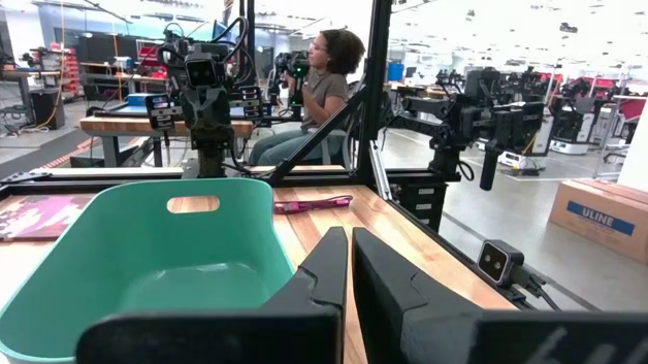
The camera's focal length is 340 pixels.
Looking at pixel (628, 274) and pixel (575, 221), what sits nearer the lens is pixel (628, 274).
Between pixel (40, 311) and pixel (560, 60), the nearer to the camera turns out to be pixel (40, 311).
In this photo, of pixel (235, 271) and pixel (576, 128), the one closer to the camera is pixel (235, 271).
